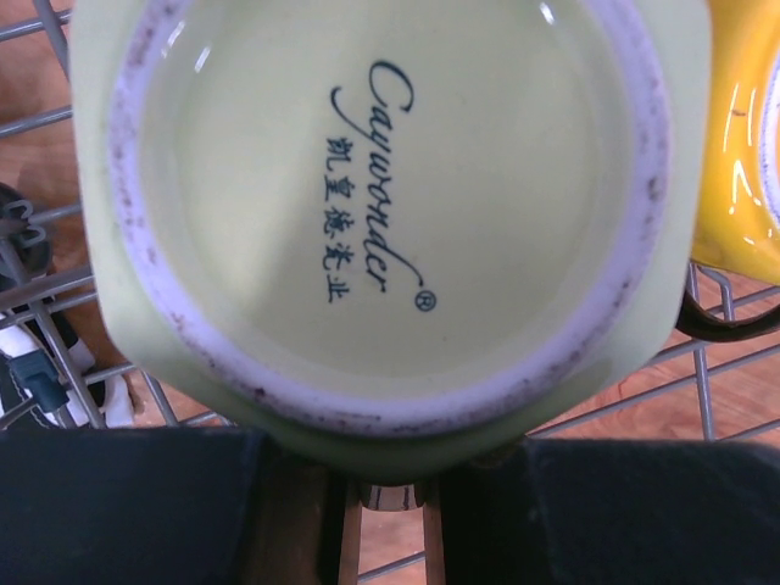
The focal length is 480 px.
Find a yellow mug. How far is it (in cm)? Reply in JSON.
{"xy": [737, 222], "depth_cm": 10.2}
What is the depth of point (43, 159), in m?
0.177
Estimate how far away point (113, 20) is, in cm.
6.1
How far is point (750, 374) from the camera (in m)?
0.248
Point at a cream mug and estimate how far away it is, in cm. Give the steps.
Location: (383, 224)
Opposite edges: (89, 241), (677, 241)
Apparent span = 677 - 89 = 588 px
Physical span ≈ 8.3 cm
Depth = focal length · physical span / apparent span = 480 · 8.3 / 588 = 6.8 cm
